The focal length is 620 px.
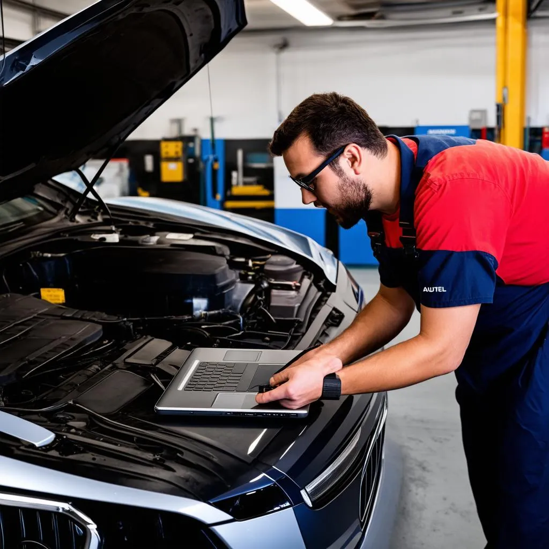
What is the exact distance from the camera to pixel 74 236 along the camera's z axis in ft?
8.04

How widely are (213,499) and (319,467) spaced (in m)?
0.24

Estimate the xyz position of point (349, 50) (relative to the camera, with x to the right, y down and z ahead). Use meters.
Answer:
(0.85, -2.53, 7.02)

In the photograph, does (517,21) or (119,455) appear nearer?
(119,455)

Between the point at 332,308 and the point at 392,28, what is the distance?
5.61 m

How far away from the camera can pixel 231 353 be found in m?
1.63

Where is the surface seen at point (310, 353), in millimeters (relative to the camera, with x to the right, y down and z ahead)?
(89, 192, 1521)

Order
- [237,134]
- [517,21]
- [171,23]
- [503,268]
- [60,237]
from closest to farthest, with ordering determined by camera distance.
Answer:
[503,268]
[171,23]
[60,237]
[517,21]
[237,134]

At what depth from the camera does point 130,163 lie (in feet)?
24.1

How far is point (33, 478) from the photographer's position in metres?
1.12

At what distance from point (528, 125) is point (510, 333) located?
19.8 ft

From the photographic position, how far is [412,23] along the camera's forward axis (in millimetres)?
6379

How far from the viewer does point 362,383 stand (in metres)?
1.27

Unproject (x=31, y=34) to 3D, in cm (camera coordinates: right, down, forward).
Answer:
(-55, -54, 140)

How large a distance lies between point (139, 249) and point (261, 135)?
550 cm

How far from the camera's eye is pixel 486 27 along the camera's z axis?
666cm

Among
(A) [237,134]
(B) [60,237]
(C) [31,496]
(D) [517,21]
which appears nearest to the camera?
(C) [31,496]

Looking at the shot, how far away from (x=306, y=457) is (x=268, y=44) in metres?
6.76

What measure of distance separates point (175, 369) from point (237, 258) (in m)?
1.04

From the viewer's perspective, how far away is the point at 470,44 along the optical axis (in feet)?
22.0

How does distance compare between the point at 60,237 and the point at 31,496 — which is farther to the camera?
the point at 60,237

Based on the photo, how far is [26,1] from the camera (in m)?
2.81
